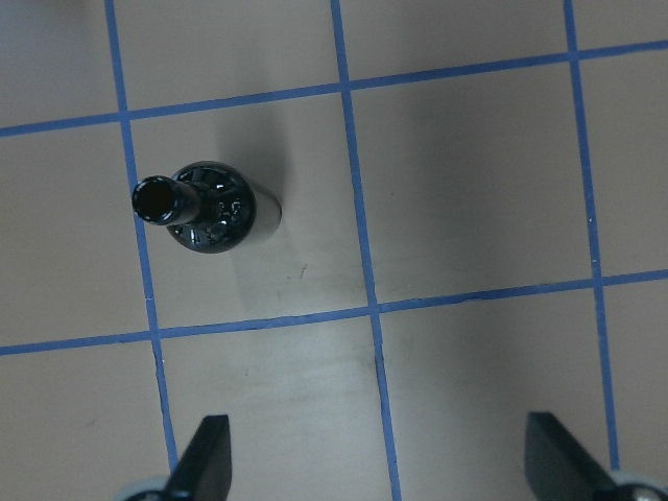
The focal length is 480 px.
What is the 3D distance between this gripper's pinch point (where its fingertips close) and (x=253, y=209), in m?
0.242

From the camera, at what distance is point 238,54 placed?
1.685 feet

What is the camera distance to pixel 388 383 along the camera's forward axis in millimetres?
528

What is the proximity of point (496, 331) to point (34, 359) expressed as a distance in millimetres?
510

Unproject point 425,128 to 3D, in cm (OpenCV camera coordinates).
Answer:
(9.2, -12.8, 51.2)

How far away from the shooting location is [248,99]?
1.693 feet

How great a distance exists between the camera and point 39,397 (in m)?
0.539

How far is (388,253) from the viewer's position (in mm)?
520

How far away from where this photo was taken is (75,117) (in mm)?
522

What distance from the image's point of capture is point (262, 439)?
0.535 metres

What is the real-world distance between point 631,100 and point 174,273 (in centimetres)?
52.1

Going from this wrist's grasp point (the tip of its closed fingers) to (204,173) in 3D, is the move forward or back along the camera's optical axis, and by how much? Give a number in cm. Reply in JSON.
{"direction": "forward", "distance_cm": 20.1}

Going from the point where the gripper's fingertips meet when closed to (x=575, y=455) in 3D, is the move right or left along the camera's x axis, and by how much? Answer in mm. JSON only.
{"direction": "right", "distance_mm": 47}

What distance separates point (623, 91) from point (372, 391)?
1.365 ft

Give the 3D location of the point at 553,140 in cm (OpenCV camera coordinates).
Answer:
(22.7, -11.5, 50.9)

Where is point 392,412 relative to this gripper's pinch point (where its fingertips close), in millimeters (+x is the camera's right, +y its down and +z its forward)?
(48, 121, 369)

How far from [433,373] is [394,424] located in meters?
0.072

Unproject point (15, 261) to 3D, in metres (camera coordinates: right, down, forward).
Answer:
(-0.357, 0.013, 0.532)

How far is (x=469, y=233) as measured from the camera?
1.696 ft

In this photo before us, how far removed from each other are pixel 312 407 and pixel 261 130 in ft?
1.005

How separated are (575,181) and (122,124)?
0.489 metres

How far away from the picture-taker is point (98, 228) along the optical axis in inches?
20.77
